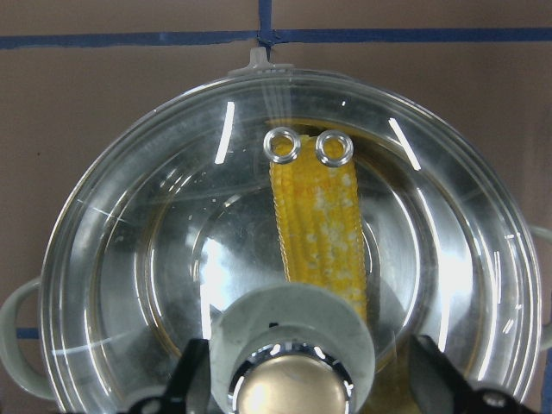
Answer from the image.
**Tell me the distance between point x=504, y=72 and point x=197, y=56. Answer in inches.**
I get 9.3 in.

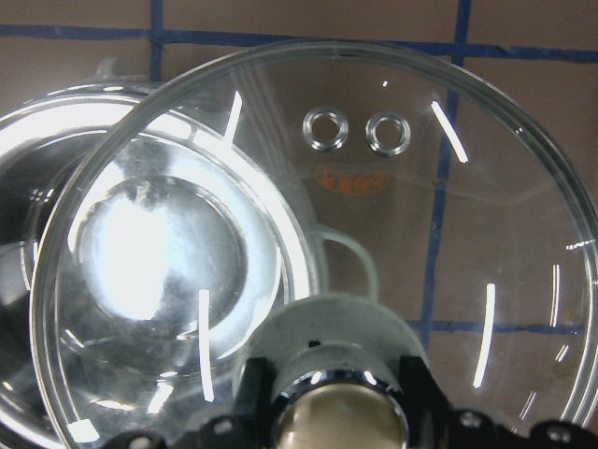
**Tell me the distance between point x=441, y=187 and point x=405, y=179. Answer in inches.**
I get 1.3 in.

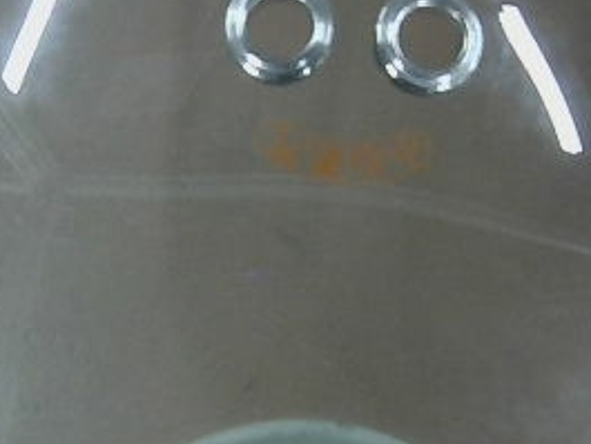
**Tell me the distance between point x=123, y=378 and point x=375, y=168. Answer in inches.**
I get 3.9 in.

